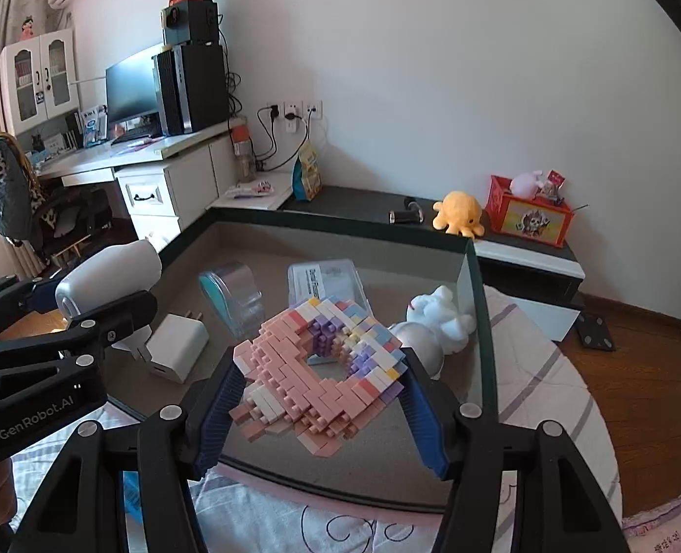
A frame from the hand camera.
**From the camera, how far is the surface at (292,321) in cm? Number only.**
10.6

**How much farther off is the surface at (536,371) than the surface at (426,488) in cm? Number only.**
6.5

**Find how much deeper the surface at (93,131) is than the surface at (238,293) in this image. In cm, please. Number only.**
113.6

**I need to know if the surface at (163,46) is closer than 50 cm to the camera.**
No.

